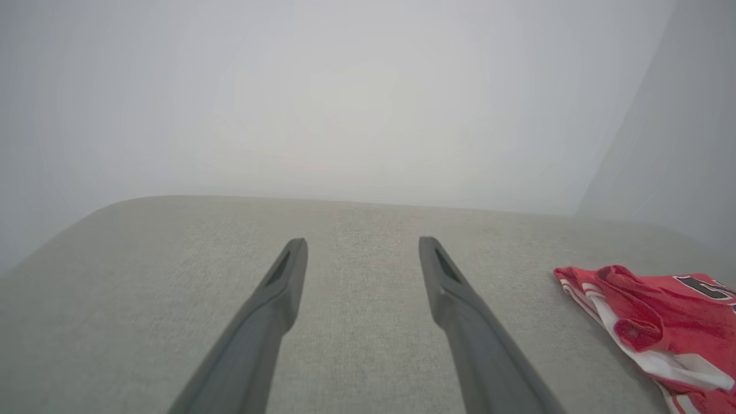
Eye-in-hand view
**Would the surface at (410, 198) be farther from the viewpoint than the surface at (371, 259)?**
yes

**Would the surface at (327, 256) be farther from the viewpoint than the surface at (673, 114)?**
no

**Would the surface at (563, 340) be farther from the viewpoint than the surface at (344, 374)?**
yes

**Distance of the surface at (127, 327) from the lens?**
22.1cm

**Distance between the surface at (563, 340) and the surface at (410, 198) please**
44.1cm

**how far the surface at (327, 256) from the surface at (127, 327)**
18.4cm

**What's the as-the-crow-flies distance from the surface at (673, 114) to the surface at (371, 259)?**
83.5cm

